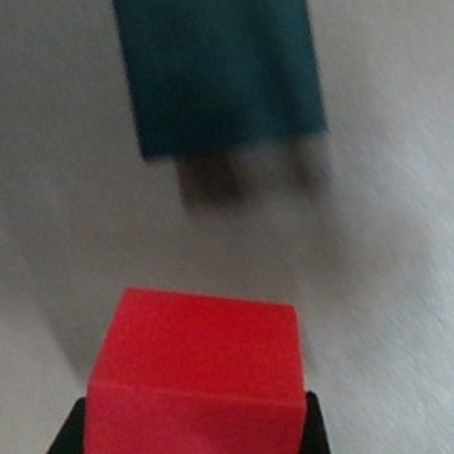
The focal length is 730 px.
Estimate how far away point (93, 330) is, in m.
0.177
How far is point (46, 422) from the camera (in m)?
0.182
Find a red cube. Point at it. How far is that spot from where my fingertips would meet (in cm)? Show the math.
Where the fingertips would meet: pixel (194, 432), depth ≈ 16.4 cm
Red cube: pixel (195, 430), depth ≈ 11.9 cm
Forward = object depth − fingertip depth = 11.9 − 16.4 = -4.5 cm
Right of the fingertips ≈ 0.3 cm
Down from the fingertips ≈ -1.7 cm
Straight-line distance = √(forward² + right² + down²) = √((-4.5)² + 0.3² + (-1.7)²) = 4.8 cm
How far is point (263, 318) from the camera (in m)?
0.148
